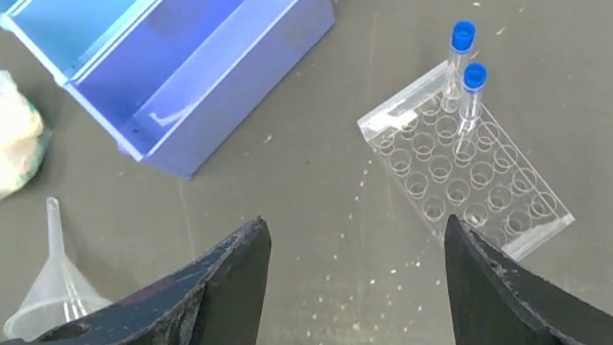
> If a gradient fades the image to black at its top edge, which of the blue-capped test tube located at [464, 32] or the small funnel located at [62, 296] would be dimmed more?
the blue-capped test tube
> Placing a thin print of this photo face up on a lightbox and looking down, which side would the blue-capped test tube located at [464, 32] appear on: right or left?
right
> If I pad the canvas so the small funnel located at [62, 296] ends up centred, which side needs no padding, right or left?
right
> After turning this image 90 degrees to the left, is the blue-capped test tube located at [464, 32] in the top or bottom half?
top
